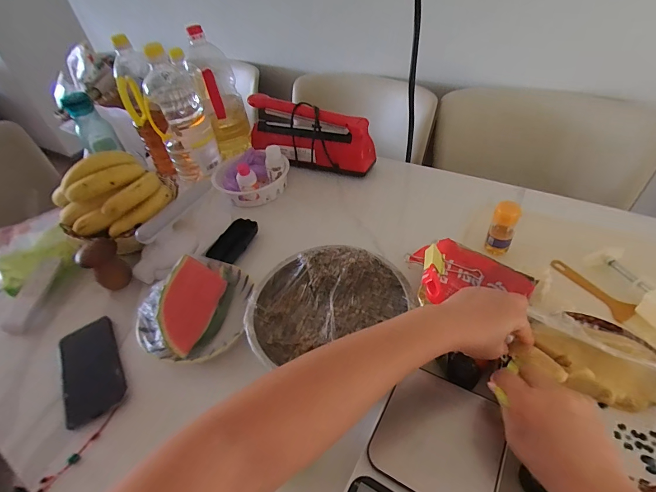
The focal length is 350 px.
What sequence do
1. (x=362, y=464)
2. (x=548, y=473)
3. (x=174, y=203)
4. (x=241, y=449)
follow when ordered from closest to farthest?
1. (x=241, y=449)
2. (x=548, y=473)
3. (x=362, y=464)
4. (x=174, y=203)

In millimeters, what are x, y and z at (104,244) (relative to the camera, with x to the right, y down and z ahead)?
(-357, -3, 561)

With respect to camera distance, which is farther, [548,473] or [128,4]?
[128,4]

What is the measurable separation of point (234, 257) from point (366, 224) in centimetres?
24.7

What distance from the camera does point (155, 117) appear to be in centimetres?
68.6

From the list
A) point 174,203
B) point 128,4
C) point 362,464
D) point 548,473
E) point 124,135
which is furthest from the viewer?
point 128,4

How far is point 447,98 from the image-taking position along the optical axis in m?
0.809

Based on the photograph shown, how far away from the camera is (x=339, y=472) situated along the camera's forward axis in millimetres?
403

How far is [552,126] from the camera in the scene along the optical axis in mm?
783

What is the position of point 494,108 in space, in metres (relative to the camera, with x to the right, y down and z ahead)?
(0.381, -0.315, 0.806)

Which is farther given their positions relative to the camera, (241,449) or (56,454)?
(56,454)

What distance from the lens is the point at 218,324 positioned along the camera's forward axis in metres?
0.508

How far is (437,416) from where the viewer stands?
418 millimetres

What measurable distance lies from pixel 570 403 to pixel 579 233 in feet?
1.260

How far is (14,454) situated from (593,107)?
3.721ft

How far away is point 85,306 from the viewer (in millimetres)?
629

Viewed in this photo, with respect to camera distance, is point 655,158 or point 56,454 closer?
point 56,454

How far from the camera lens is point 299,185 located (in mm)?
733

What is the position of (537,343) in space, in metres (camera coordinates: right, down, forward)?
(0.256, 0.120, 0.430)

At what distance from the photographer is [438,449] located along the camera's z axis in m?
0.386

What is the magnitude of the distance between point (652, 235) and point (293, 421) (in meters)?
0.607

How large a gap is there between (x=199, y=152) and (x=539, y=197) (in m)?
0.667

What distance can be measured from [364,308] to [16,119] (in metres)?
1.541
